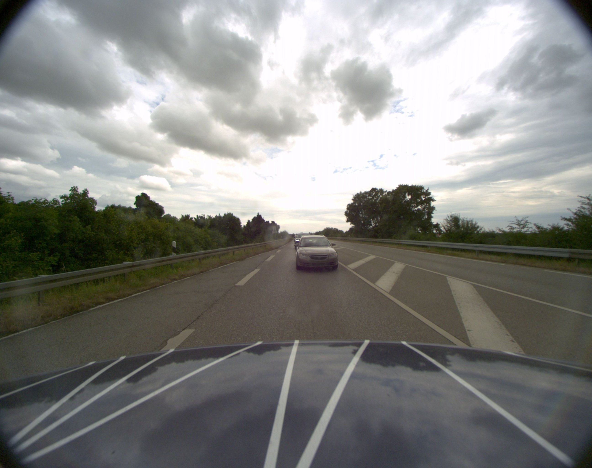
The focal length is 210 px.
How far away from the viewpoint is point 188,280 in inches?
307

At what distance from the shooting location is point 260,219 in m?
52.4

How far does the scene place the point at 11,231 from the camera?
11202 mm

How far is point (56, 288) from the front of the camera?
4.76 m

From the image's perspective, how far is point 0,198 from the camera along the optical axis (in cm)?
1124

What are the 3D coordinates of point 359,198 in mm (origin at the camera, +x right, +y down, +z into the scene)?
(11628, -6987, 38826)

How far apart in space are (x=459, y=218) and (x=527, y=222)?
3740 mm

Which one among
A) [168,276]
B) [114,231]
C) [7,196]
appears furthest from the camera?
[114,231]

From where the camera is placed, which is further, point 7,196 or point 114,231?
point 114,231

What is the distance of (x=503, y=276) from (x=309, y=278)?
6704 mm

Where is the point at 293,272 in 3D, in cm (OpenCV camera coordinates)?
(-17, 155, 905)

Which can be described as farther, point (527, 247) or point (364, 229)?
point (364, 229)

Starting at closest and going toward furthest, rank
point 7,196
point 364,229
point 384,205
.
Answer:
point 7,196
point 384,205
point 364,229

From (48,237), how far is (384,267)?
18036mm

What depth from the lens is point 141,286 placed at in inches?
264

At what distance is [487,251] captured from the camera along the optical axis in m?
10.6

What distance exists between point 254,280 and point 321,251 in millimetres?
2957

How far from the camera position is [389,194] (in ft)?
121

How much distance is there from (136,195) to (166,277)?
78.6 ft

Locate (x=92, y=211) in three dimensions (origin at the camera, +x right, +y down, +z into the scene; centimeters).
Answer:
(-1453, -178, 1479)

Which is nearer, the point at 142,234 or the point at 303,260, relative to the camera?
the point at 303,260

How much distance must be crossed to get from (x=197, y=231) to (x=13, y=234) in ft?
58.9

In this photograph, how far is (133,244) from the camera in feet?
53.7
